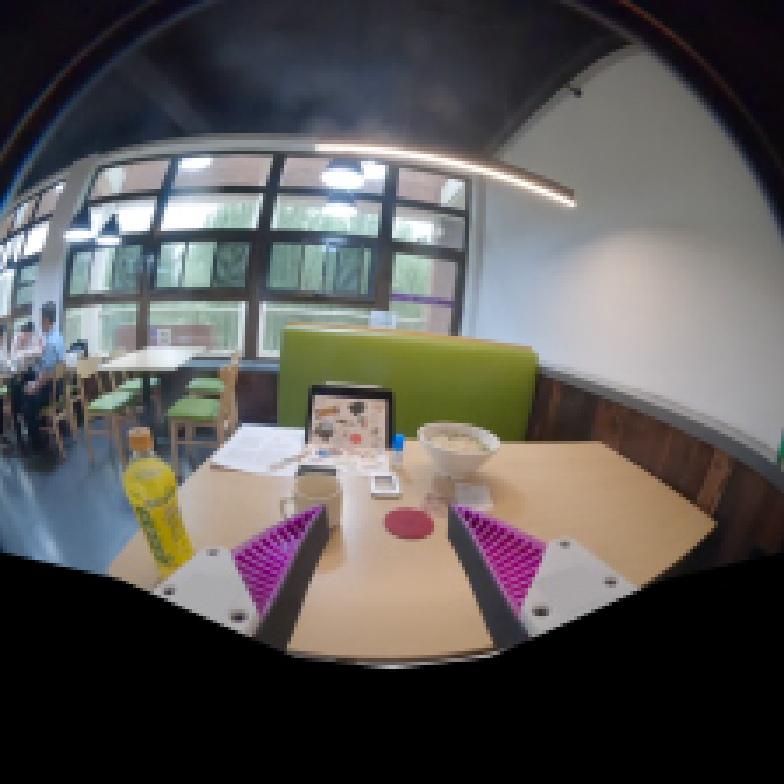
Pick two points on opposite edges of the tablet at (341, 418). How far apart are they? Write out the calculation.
Physical span ≈ 24.4 cm
Opposite edges: (309, 418), (393, 418)
Span in pixels = 393 − 309 = 84 px
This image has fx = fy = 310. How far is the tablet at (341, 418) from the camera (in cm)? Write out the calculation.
Depth = focal length × physical span / span in pixels = 310 × 24.4 / 84 = 90.0 cm
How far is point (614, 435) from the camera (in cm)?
95.9
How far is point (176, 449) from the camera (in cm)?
174.9
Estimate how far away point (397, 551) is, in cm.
44.2
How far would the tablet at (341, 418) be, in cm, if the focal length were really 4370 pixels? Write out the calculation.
Depth = focal length × physical span / span in pixels = 4370 × 24.4 / 84 = 1269.4 cm
